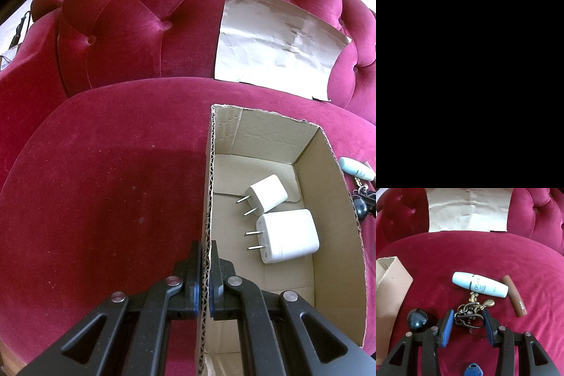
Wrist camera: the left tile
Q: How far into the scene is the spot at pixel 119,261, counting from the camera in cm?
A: 14.3 cm
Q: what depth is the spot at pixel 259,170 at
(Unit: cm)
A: 19.1 cm
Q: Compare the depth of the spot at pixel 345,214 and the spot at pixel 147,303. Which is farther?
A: The spot at pixel 345,214
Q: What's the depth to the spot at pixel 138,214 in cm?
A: 16.8 cm
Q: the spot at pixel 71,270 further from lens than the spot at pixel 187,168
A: Nope
